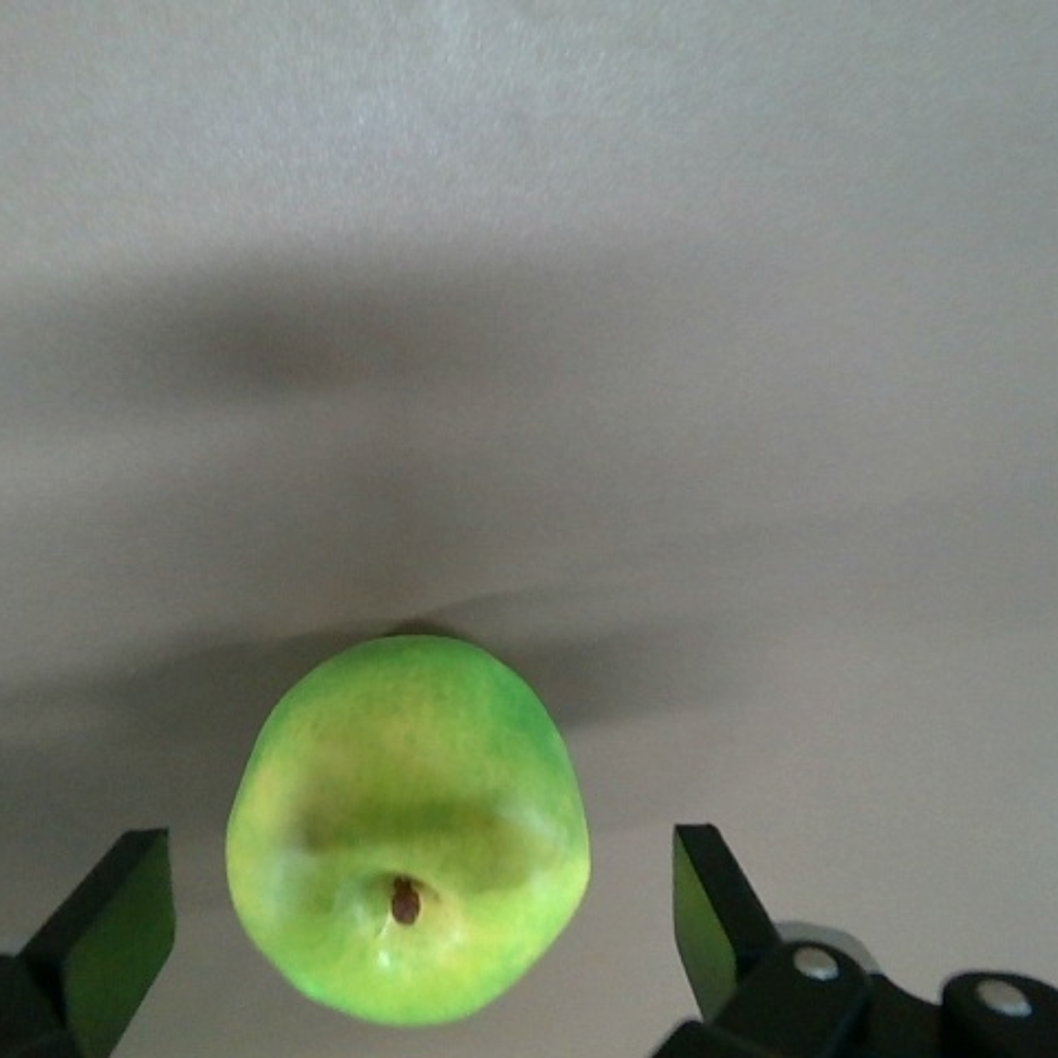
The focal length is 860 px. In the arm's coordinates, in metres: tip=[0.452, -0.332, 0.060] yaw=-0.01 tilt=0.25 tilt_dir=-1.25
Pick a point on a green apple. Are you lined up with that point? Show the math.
Green apple: pixel (408, 854)
Going straight down, the gripper lands at: (421, 821)
Error right in the image ≈ -0.003 m
Error up in the image ≈ -0.007 m
Image right, in the arm's axes = (cos(yaw), sin(yaw)) = (cos(-0.01), sin(-0.01)) = (1.000, -0.010)
Image up, in the arm's axes = (-sin(yaw), cos(yaw)) = (0.010, 1.000)
Move = error right × image right + error up × image up = -0.003 × (1.000, -0.010) + (-0.007) × (0.010, 1.000) = (-0.003, -0.007) m
New position = tip + move = (0.452, -0.332) + (-0.003, -0.007) = (0.449, -0.339) m
Length of the move = √((-0.003)² + (-0.007)²) = 0.008 m
Lined up (within 0.02 m)? 0.008 < 0.02, so yes
